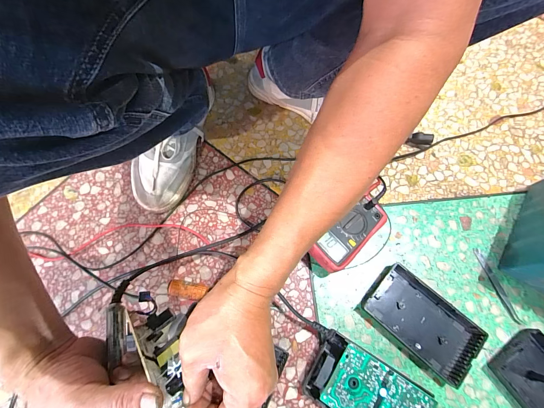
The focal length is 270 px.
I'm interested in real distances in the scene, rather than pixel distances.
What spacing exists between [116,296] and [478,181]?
1.922ft

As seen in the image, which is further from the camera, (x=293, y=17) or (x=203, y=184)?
(x=203, y=184)

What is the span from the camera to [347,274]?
1.387 ft

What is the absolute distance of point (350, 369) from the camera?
0.342 metres

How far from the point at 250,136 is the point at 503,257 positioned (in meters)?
0.467

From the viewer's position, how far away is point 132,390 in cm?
22.0

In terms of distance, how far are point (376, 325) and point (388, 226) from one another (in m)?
0.155

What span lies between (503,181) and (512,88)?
0.721ft

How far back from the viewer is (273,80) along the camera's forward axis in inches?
17.88

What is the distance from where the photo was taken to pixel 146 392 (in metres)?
0.219

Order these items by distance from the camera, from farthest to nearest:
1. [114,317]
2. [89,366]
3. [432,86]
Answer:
[114,317] > [89,366] > [432,86]

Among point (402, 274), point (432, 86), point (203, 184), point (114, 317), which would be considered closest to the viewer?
point (432, 86)

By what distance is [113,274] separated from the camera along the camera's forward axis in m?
0.416

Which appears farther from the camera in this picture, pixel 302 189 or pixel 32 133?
pixel 302 189

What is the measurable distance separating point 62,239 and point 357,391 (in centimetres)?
48.6

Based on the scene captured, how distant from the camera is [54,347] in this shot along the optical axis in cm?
24.8

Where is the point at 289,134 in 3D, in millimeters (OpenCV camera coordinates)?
(32, -131, 506)

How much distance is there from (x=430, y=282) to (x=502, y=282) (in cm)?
11.6

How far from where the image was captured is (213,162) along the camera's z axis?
0.482 metres

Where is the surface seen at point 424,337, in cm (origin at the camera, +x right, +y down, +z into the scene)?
(22.1, 19.4, 39.3)

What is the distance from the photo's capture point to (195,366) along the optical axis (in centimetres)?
20.8

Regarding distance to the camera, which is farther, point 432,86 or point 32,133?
point 432,86

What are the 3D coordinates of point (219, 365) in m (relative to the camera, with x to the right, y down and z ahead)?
(-0.039, 0.119, 0.199)
